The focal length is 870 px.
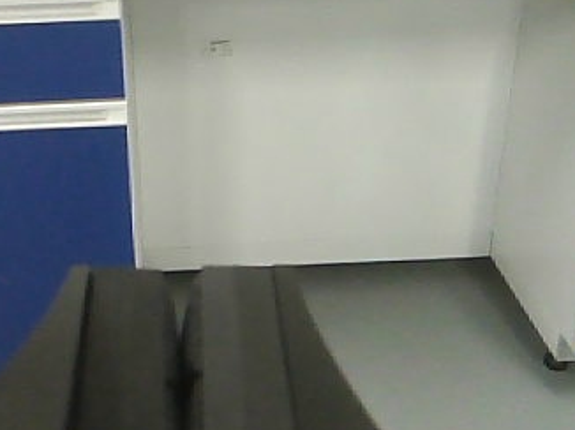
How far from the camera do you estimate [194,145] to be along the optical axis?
155.1cm

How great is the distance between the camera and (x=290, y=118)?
1.549 m

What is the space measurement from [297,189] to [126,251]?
48.0 centimetres

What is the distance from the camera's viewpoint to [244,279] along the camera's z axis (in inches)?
4.30

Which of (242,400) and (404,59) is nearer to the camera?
(242,400)

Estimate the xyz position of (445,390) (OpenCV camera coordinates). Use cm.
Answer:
(24.4, 27.3, 147.1)

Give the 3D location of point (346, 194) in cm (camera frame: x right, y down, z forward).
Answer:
(10.9, -3.8, 164.9)

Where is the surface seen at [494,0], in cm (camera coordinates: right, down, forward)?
(34.6, -36.0, 148.6)

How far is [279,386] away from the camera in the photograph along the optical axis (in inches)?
3.55

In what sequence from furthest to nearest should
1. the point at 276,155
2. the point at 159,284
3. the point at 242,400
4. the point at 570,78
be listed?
the point at 276,155, the point at 570,78, the point at 159,284, the point at 242,400

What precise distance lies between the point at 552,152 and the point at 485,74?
19.8cm

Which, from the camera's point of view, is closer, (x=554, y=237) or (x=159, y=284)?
(x=159, y=284)

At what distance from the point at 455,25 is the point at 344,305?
537 mm

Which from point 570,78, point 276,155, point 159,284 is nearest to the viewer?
point 159,284

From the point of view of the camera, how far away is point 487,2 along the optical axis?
1486mm

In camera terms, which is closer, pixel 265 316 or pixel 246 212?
pixel 265 316

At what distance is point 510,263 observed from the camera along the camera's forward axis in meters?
1.664

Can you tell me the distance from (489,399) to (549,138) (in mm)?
419

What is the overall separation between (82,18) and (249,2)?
445mm

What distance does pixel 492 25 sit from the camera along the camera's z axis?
4.953 ft

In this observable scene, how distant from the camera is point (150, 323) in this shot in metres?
0.102

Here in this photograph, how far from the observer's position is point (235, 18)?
4.717 ft
